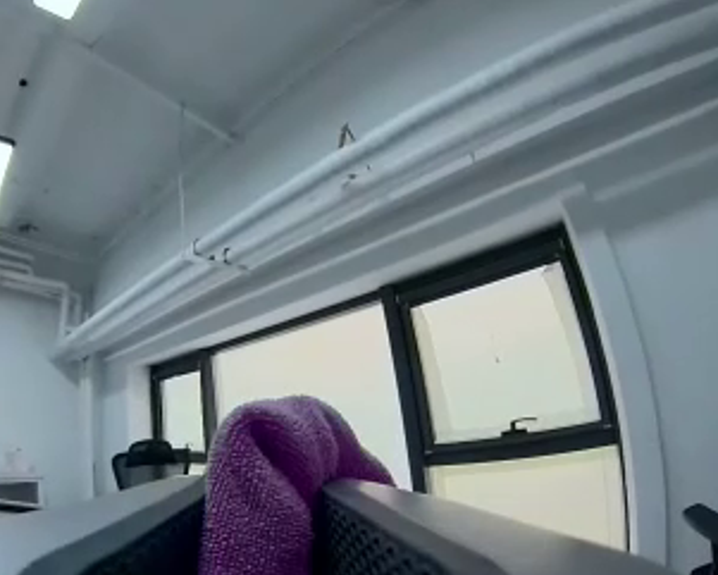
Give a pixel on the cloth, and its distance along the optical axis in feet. 256,545, 0.2 feet
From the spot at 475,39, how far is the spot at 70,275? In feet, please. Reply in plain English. Close to 13.9 feet.
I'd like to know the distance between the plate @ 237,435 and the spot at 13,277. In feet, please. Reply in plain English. I can't find the plate in this picture.
